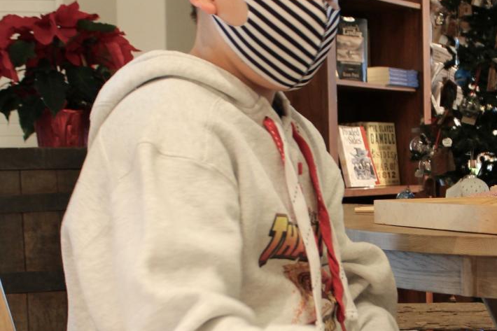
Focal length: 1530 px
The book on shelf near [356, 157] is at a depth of 4.73 m.
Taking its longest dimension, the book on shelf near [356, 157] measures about 0.20 m.
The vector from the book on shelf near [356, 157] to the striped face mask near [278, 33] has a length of 3.04 m.
